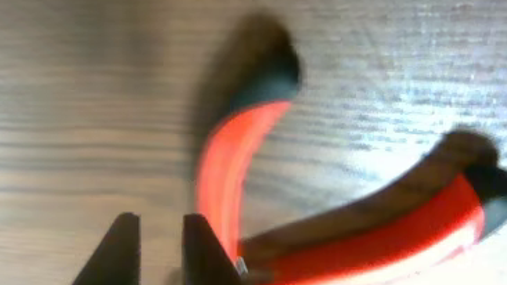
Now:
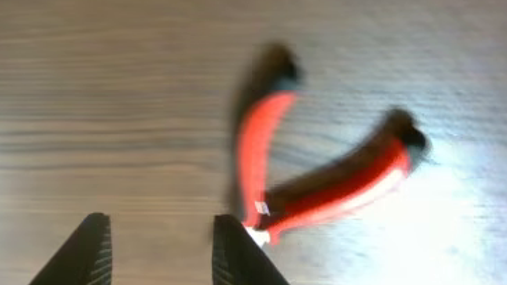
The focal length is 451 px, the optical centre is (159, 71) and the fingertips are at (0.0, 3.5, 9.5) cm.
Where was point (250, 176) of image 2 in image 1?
[220, 216]
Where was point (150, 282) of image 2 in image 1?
out of view
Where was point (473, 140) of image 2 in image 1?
out of view
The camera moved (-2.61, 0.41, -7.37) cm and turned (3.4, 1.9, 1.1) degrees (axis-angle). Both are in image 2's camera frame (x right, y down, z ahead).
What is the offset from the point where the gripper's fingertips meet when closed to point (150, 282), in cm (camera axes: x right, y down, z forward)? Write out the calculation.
In image 1: out of view, so can't triangulate
Estimated depth ≈ 24.7 cm
Right of the camera = (x - centre x) × depth / focal length = (150 - 159) × 24.7 / 451 = -0.5 cm
Down from the camera = (y - centre y) × depth / focal length = (282 - 71) × 24.7 / 451 = 11.6 cm
From the fingertips = (right, down, depth) - fingertips = (-0.5, 11.6, 24.7) - (0.0, 3.5, 9.5) = (-0.5, 8.1, 15.2) cm
Between the fingers? no
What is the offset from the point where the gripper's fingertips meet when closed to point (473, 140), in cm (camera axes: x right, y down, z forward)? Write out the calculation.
In image 1: out of view, so can't triangulate
Estimated depth ≈ 18.5 cm
Right of the camera = (x - centre x) × depth / focal length = (473 - 159) × 18.5 / 451 = 12.9 cm
Down from the camera = (y - centre y) × depth / focal length = (140 - 71) × 18.5 / 451 = 2.8 cm
From the fingertips = (right, down, depth) - fingertips = (12.9, 2.8, 18.5) - (0.0, 3.5, 9.5) = (12.9, -0.7, 9.0) cm
Between the fingers? no
